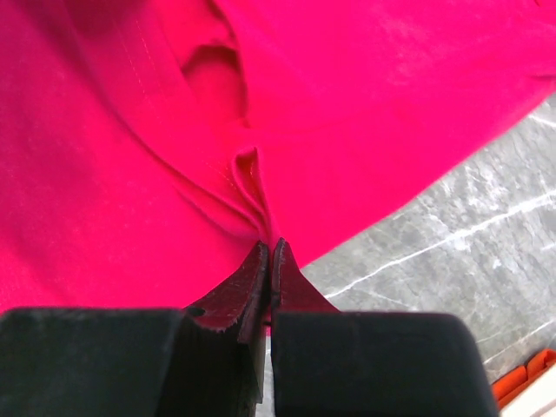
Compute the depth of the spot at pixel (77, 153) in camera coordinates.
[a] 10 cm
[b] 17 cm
b
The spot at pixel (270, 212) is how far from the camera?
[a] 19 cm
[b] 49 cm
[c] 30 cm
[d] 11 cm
a
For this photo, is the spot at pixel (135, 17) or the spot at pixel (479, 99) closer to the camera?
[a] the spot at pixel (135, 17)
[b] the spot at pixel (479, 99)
a
